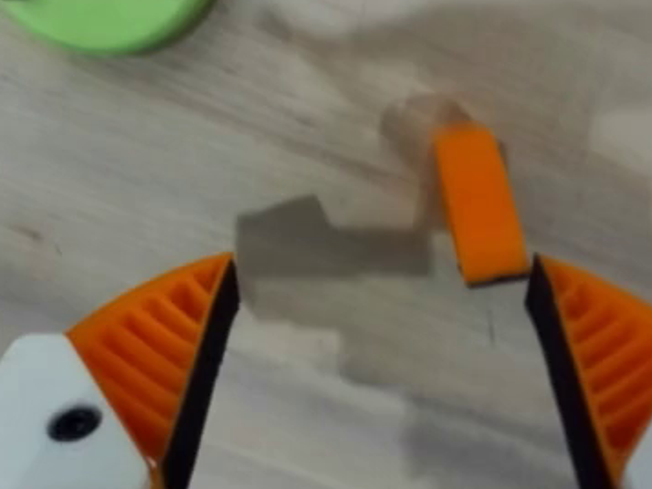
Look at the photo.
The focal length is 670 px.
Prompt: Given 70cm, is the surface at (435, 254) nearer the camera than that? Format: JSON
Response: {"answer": true}

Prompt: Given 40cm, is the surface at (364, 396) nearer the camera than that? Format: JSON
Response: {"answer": true}

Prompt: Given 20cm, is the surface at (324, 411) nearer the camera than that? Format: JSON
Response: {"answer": false}

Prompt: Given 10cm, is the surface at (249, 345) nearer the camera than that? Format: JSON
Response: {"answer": false}

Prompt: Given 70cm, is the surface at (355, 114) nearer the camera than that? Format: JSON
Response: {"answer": true}

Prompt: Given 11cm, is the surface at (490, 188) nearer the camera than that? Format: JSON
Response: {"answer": false}

